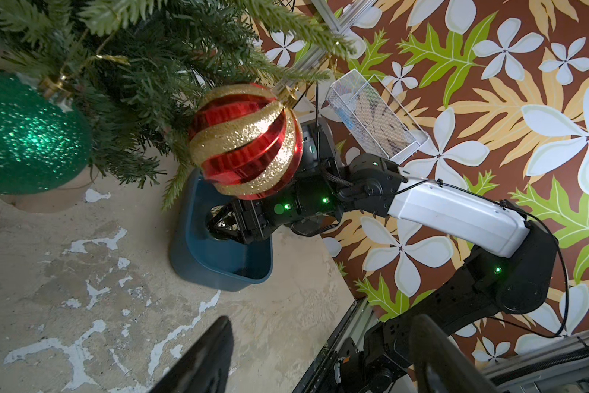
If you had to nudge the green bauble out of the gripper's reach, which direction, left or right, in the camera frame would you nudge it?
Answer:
left
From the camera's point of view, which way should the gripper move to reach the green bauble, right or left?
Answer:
left
